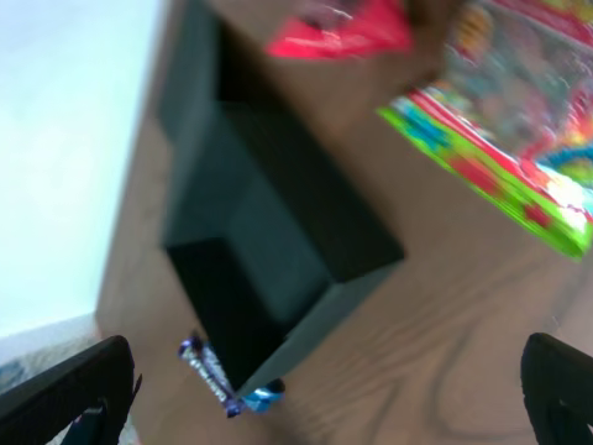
Tell me the distance from the viewpoint to the surface at (538, 213). Answer: approximately 20.3 cm
Guess how far the surface at (180, 237) is from the lens. Answer: approximately 43.5 cm
Find which of the surface at (19, 296) and the surface at (171, 241) lies farther from the camera. Answer: the surface at (19, 296)
At what distance from the camera does the surface at (352, 294) appear? Answer: approximately 29.7 cm
Depth reading at the surface at (240, 94)? Answer: approximately 43.8 cm
